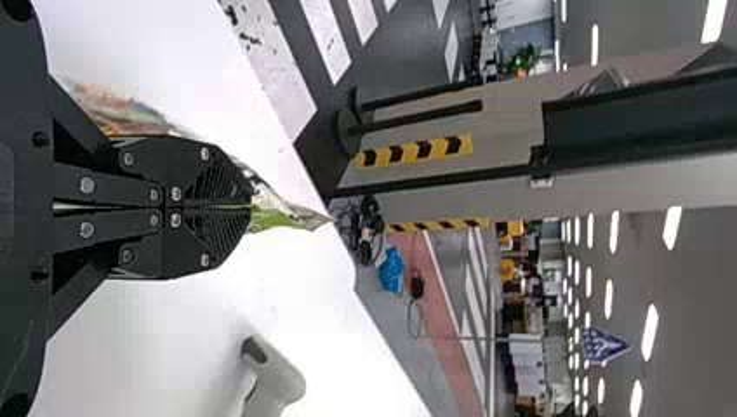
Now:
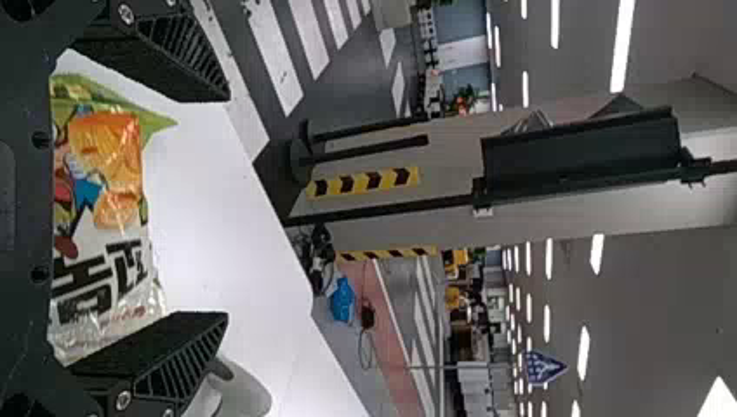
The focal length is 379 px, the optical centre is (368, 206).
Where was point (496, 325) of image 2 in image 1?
[552, 298]
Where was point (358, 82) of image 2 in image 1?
[409, 46]
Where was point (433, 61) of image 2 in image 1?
[490, 20]
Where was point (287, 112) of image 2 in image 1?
[335, 80]
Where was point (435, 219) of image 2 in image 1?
[488, 190]
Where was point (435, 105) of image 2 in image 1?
[491, 67]
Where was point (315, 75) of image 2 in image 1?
[363, 40]
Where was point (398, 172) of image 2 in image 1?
[450, 141]
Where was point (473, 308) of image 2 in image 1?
[528, 280]
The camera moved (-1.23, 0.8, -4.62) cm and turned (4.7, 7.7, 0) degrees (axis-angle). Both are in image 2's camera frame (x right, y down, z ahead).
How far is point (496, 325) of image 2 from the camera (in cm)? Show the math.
Match in image 1: (552, 298)
Lens distortion: small
With the camera's turn undone = (552, 298) rotated by (-4.7, -7.7, 0) degrees = (496, 326)
Disparity in y = 326 − 325 = 1 px, too small to triangulate
Depth ≈ 1471.6 cm
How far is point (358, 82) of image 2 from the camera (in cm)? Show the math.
Match in image 1: (409, 46)
Lens distortion: small
With the camera's turn undone = (409, 46) rotated by (-4.7, -7.7, 0) degrees = (357, 82)
Disparity in x = 357 − 358 = -1 px, too small to triangulate
Depth ≈ 448.2 cm
